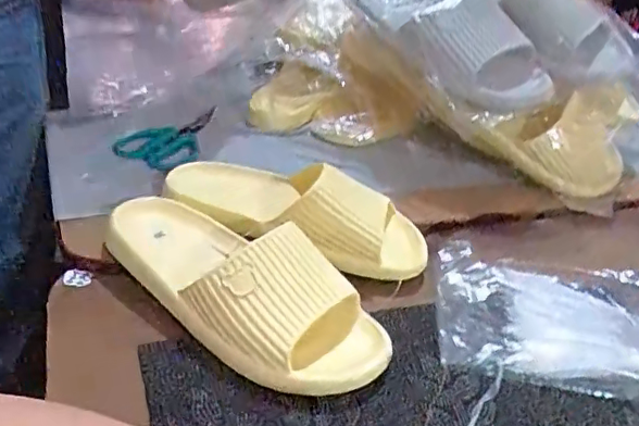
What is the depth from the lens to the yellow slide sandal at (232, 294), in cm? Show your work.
Opposite edges: (156, 196), (352, 391)
True size across the line of sight: about 20.6 cm
Size in pixels = sqrt((352 - 156)^2 + (391 - 196)^2) = 276 px
Focal length: about 610 px
Depth = focal length * true size / size in pixels = 610 * 20.6 / 276 = 45.5 cm
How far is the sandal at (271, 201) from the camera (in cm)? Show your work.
Opposite edges: (170, 171), (427, 264)
True size across the line of sight: about 24.6 cm
Size in pixels = sqrt((427 - 170)^2 + (264 - 171)^2) = 273 px
Depth = focal length * true size / size in pixels = 610 * 24.6 / 273 = 55.0 cm
